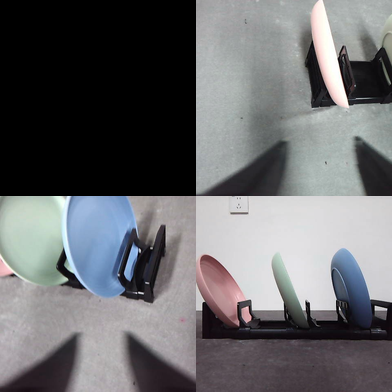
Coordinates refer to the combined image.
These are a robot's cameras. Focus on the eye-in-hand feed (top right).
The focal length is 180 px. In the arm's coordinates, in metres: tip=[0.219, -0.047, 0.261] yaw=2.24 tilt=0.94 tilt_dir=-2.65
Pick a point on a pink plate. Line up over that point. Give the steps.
Pink plate: pixel (326, 53)
Spot straight below the gripper: (290, 187)
Offset right in the image ≈ 0.025 m
Offset up in the image ≈ 0.156 m
Image right, in the arm's axes = (cos(yaw), sin(yaw)) = (cos(2.24), sin(2.24)) = (-0.620, 0.784)
Image up, in the arm's axes = (-sin(yaw), cos(yaw)) = (-0.784, -0.620)
Move = offset right × image right + offset up × image up = 0.025 × (-0.620, 0.784) + 0.156 × (-0.784, -0.620) = (-0.138, -0.077) m
Target = tip + move = (0.219, -0.047) + (-0.138, -0.077) = (0.081, -0.124) m
Length of the move = √((-0.138)² + (-0.077)²) = 0.158 m
Lined up before moving (within 0.02 m)? 0.158 ≥ 0.02, so no
